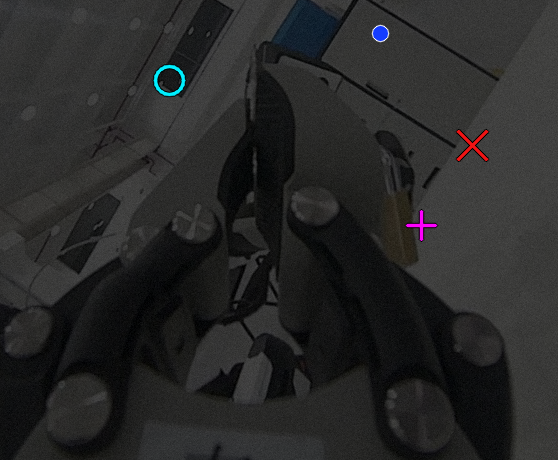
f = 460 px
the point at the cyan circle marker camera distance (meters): 5.90
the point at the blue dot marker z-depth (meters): 2.03
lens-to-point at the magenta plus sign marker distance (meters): 0.59
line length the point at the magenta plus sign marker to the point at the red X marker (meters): 0.11
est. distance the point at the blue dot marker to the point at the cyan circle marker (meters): 4.45
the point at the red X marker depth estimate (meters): 0.55
